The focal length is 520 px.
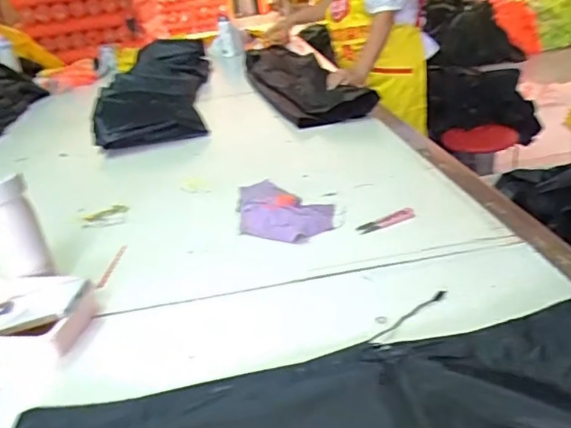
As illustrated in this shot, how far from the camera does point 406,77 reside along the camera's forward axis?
1823 mm

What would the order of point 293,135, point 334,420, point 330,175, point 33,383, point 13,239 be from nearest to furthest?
point 334,420, point 33,383, point 13,239, point 330,175, point 293,135

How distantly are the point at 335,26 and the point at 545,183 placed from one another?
1.133 m

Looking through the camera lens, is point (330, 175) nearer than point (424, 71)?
Yes

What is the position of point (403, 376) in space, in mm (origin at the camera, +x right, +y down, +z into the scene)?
(117, 162, 521)

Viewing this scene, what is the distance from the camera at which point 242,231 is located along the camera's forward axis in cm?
82.9

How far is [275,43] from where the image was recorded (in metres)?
2.570

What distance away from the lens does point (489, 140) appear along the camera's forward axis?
2206 millimetres

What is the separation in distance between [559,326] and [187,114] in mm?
1074

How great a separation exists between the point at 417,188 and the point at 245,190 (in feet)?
0.999

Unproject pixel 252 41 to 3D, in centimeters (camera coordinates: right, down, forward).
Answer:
(-16.1, -83.9, 254.1)

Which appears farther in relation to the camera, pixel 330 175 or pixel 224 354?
pixel 330 175

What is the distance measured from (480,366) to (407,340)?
0.082 m

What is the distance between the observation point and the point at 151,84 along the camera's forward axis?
173.4 centimetres

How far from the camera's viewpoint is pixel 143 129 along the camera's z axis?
1302 mm

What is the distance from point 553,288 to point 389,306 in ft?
0.625

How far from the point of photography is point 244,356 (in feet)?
1.969

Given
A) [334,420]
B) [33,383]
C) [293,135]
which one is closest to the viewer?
[334,420]

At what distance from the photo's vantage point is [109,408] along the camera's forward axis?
52.5 cm

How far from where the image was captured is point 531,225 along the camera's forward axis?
75.4 centimetres

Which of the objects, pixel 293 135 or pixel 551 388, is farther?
pixel 293 135

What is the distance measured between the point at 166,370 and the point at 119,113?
104.9 centimetres

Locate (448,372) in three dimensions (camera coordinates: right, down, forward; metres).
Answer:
(0.160, 0.155, 0.513)
